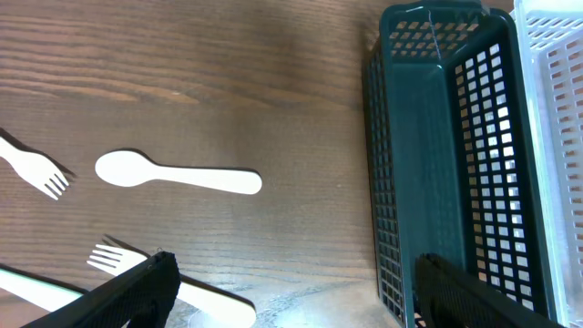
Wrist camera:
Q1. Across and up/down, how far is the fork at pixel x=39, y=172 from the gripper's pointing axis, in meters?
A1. It's 0.239 meters left and 0.056 meters down.

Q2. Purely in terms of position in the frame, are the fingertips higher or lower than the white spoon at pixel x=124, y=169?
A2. The fingertips are lower in the frame.

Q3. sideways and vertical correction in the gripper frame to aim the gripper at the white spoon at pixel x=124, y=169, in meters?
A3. Move 0.165 meters left and 0.058 meters down.

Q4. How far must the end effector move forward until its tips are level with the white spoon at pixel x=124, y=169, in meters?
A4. Approximately 0.184 meters.

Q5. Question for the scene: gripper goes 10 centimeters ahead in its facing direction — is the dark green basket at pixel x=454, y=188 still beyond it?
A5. yes

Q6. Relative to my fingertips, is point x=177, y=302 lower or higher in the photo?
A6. Point x=177, y=302 is lower in the photo.

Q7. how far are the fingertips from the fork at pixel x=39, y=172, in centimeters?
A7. Roughly 30.0 centimeters.

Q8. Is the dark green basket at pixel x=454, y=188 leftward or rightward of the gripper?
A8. Hmm, right.

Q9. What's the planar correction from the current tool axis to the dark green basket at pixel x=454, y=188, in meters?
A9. Move 0.179 meters right and 0.096 meters down.

